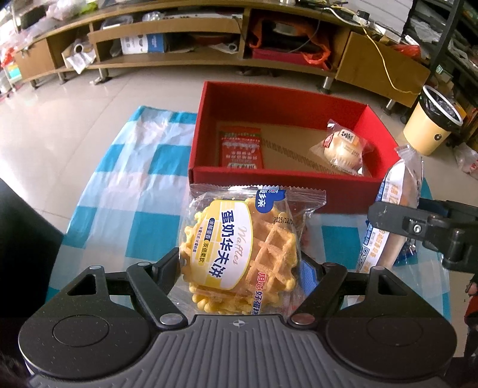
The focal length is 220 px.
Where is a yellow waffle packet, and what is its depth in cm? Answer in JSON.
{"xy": [239, 248], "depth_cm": 12.6}
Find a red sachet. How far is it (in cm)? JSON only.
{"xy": [241, 147], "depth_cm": 30.5}
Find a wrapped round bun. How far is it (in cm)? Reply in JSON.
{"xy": [344, 149], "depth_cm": 27.2}
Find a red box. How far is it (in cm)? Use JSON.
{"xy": [278, 98], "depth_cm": 32.6}
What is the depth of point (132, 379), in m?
0.035
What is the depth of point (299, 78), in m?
0.951
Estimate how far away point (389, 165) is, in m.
0.273
